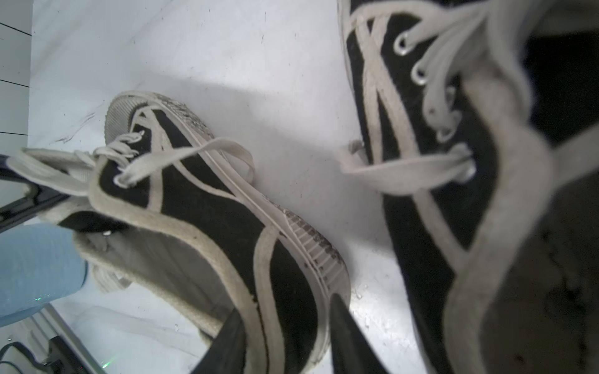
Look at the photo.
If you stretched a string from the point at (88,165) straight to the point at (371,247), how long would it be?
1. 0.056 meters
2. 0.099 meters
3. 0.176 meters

3

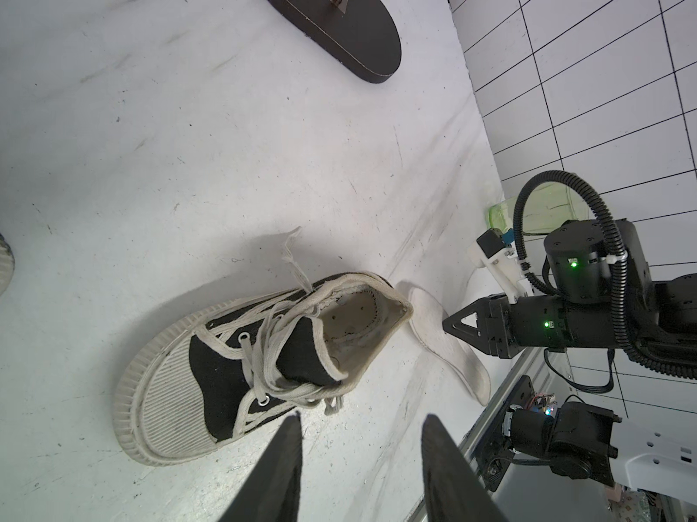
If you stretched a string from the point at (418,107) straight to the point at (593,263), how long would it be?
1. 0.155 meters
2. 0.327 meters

2

